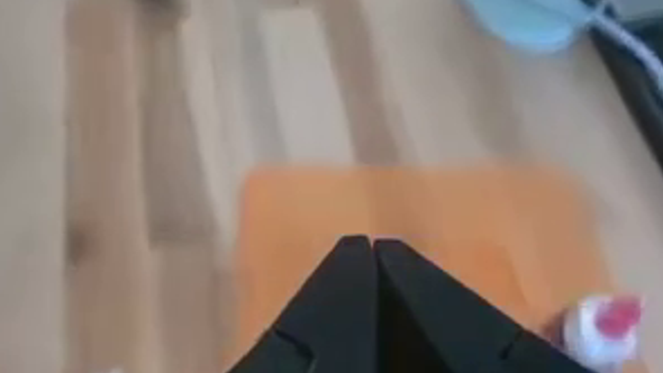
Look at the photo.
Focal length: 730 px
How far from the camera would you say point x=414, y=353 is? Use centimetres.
About 7.9 cm
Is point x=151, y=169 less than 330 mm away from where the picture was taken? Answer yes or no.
No
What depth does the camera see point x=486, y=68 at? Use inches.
About 21.2 in
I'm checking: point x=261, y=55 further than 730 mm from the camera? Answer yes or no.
No
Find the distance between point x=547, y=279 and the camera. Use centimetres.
About 45.1 cm
